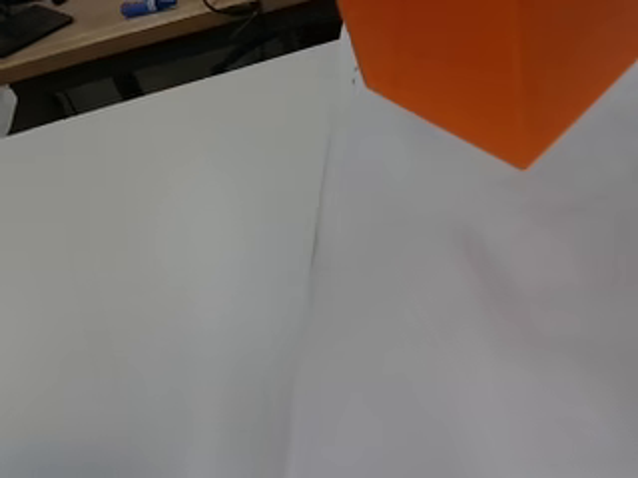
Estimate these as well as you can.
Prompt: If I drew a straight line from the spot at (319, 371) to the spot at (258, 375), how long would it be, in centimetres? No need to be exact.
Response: 3 cm or so.

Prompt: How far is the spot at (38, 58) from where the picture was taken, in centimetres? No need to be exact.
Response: Roughly 103 cm.

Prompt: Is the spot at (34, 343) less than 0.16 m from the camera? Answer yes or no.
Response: no

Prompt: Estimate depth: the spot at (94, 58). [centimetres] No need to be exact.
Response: It's roughly 105 cm from the lens.

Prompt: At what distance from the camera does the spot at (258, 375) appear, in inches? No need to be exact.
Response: 13 in, roughly.

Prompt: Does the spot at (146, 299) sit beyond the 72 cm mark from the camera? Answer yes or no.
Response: no

